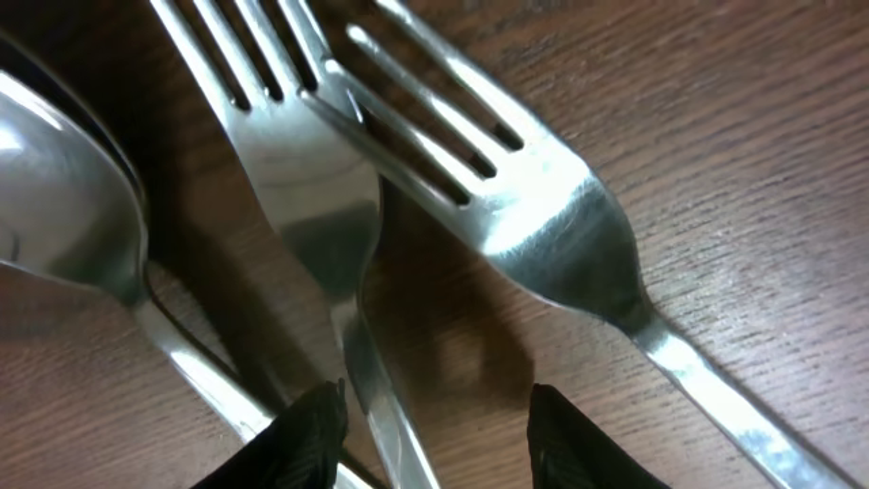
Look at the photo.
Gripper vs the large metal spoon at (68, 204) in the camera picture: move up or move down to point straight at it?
Up.
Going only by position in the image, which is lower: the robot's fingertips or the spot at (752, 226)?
The robot's fingertips are lower in the image.
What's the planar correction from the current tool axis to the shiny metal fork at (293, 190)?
Shift 2.6cm to the left and 4.5cm up.
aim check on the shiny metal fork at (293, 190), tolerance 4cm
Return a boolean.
false
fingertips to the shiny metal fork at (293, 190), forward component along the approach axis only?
Roughly 0.9cm.
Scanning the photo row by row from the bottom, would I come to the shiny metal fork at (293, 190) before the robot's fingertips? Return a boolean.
False.
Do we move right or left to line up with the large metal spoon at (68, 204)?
I'd say left.
